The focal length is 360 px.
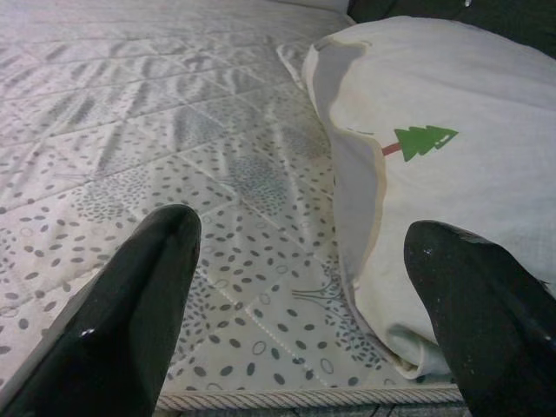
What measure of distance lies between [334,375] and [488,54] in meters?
0.35

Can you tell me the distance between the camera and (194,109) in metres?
0.53

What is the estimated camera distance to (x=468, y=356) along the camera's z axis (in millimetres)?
74

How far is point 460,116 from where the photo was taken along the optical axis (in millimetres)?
296

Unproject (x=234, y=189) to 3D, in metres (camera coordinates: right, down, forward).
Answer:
(-0.056, -0.020, 0.396)

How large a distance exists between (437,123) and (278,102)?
0.36 m

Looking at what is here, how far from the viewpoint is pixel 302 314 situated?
0.938 ft

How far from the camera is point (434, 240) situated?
9.0 centimetres

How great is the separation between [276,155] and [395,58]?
0.608ft

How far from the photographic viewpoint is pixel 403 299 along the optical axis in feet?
0.82

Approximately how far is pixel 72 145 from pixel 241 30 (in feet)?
2.17

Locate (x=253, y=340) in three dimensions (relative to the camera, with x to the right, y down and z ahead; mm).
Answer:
(-23, 98, 260)

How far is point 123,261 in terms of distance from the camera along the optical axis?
0.228 feet

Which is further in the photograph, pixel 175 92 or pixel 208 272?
pixel 175 92

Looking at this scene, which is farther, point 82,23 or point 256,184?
point 82,23

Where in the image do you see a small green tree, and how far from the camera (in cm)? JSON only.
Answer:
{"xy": [423, 139], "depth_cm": 30.1}

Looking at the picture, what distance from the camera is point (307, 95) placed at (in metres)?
0.67

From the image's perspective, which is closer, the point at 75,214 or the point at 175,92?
the point at 75,214
